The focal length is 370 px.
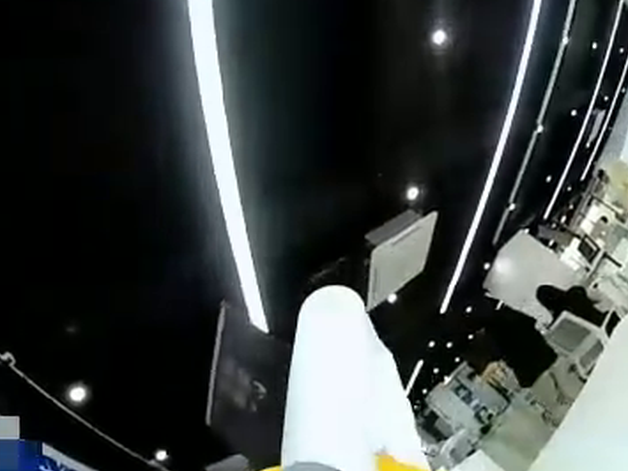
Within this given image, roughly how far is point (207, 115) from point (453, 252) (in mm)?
3998

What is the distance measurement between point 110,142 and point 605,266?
4.187 m

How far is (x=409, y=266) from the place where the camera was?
12.732 feet

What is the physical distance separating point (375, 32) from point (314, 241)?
180.7cm

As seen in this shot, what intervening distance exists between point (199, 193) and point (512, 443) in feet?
15.635

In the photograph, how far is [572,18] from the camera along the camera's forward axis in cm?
362.2

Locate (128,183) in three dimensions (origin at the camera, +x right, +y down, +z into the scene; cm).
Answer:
(-111.6, -34.5, 204.4)

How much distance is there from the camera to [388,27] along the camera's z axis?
96.83 inches

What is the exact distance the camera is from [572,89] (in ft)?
14.937

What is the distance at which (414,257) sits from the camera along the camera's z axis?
12.618ft

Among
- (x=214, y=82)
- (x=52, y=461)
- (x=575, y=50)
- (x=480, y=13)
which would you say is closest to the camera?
(x=214, y=82)

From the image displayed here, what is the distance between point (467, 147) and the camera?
3.768 meters

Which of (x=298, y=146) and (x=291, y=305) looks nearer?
(x=298, y=146)

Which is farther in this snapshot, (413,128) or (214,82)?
(413,128)

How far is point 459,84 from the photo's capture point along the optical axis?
10.405ft

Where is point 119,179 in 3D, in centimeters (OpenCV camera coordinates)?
(-115.4, -36.4, 199.5)

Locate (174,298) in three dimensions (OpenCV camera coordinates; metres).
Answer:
(-1.064, 0.449, 2.661)

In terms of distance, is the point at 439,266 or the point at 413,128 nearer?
the point at 413,128

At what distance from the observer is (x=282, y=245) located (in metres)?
3.049

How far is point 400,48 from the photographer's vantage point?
2626mm

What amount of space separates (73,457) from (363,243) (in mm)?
3244

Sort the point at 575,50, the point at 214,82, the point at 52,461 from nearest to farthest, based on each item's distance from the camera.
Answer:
the point at 214,82 < the point at 52,461 < the point at 575,50

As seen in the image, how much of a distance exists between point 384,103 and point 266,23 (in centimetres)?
121.8
